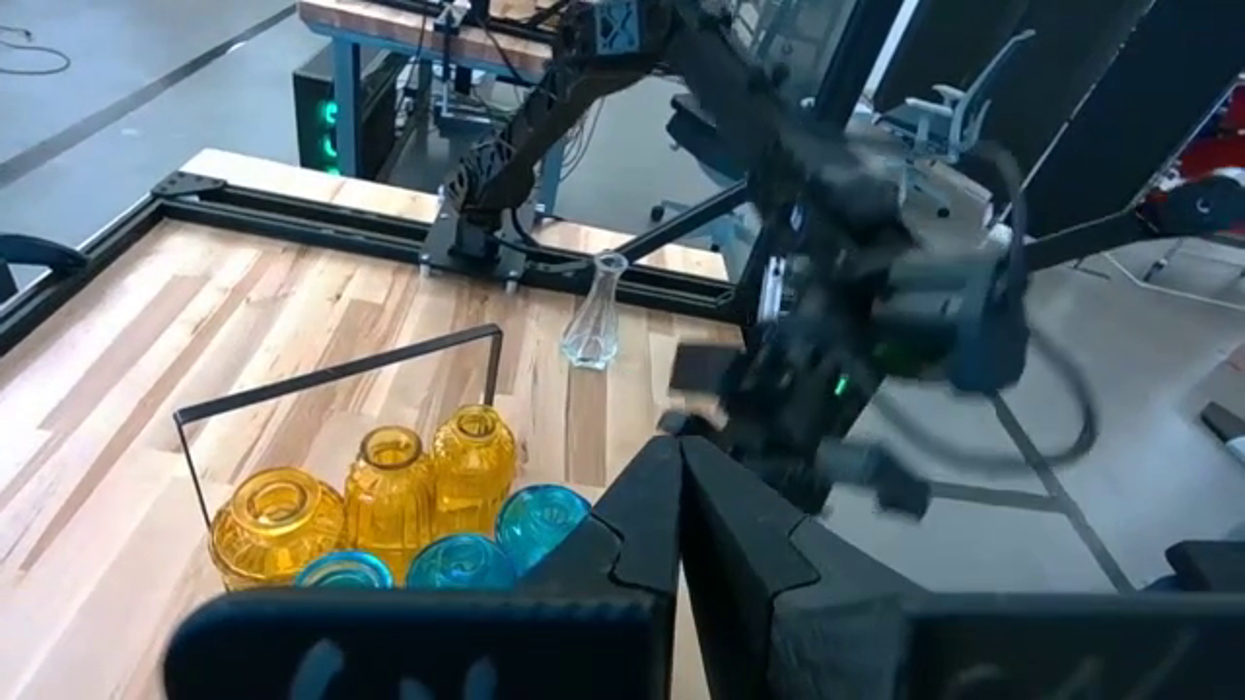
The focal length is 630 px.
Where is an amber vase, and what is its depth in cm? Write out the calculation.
Location: (391, 487)
Edge pixels: (347, 501), (432, 501)
Apparent span = 432 − 347 = 85 px
Actual span ≈ 5.1 cm
Distance from the camera = focal length × actual span ÷ apparent span = 630 × 5.1 ÷ 85 = 37.8 cm
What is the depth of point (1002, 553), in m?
1.92
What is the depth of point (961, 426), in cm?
238.7
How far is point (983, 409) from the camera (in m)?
2.50
